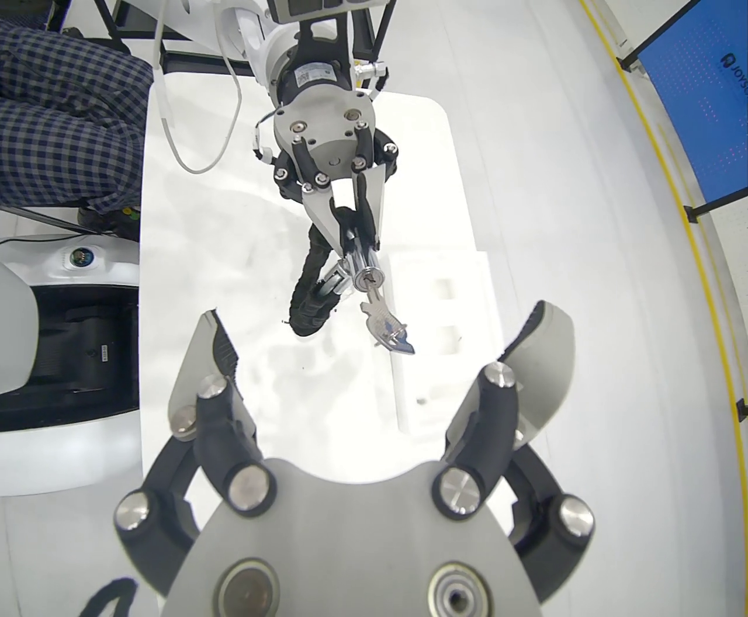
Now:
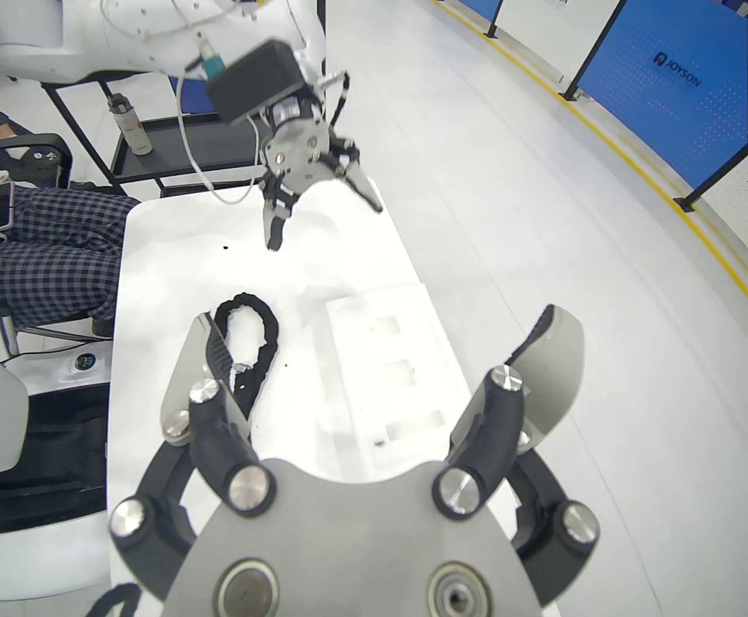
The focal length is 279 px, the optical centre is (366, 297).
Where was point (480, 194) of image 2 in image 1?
[514, 150]
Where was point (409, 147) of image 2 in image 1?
[455, 72]
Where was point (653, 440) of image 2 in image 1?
[595, 416]
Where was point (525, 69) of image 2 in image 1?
[591, 18]
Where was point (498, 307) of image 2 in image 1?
[503, 273]
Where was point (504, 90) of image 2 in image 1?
[566, 35]
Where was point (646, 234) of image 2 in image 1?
[650, 234]
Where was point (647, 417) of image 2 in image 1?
[596, 396]
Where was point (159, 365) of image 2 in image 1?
[197, 287]
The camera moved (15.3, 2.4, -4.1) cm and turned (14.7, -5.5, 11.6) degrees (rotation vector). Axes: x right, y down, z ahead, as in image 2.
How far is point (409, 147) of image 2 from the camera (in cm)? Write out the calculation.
In image 1: (455, 72)
Lens distortion: too large to triangulate
Estimated depth ~ 178.1 cm
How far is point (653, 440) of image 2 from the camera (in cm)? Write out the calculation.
In image 1: (595, 416)
Lens distortion: too large to triangulate
Estimated depth ~ 105.2 cm
